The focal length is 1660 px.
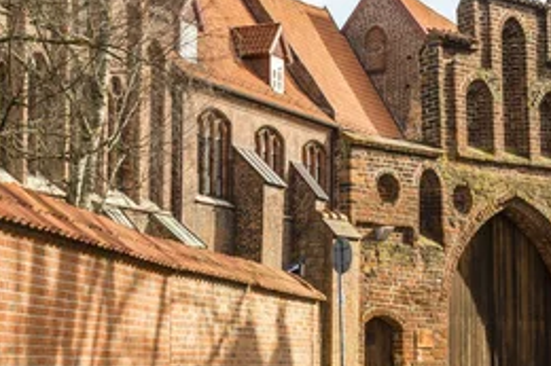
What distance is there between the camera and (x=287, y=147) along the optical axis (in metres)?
33.5

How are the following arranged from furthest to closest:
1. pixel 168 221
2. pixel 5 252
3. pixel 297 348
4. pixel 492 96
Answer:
pixel 492 96
pixel 168 221
pixel 297 348
pixel 5 252

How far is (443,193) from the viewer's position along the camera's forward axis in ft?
112

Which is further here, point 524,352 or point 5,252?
point 524,352

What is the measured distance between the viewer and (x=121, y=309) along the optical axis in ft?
50.1

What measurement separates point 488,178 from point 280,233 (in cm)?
551

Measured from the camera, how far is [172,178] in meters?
31.0

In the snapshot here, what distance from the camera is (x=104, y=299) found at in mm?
14669

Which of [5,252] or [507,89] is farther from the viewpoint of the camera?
[507,89]

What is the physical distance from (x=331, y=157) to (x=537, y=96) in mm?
5138

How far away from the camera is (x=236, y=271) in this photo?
20.5 meters

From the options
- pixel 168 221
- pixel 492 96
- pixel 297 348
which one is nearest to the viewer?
pixel 297 348

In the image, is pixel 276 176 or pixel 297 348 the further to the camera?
pixel 276 176

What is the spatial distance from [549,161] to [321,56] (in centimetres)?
596

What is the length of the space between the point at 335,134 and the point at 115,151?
8565mm

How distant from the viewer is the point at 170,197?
30881mm

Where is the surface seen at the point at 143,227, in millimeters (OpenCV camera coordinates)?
(-2370, 794, 29737)

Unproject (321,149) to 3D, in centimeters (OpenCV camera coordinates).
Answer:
(96, -72, 3495)

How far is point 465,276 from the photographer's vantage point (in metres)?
35.0

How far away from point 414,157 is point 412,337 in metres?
3.65

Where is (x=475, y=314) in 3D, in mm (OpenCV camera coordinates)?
(4234, 2772, 35187)

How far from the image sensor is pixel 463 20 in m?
35.8

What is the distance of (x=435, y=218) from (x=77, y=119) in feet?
42.8
